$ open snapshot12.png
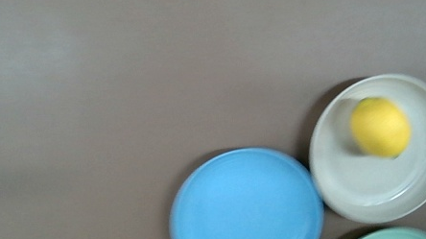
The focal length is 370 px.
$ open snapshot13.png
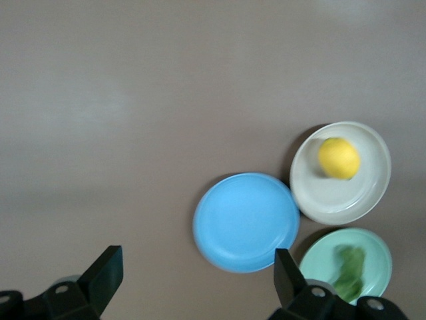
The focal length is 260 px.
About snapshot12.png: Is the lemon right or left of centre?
right

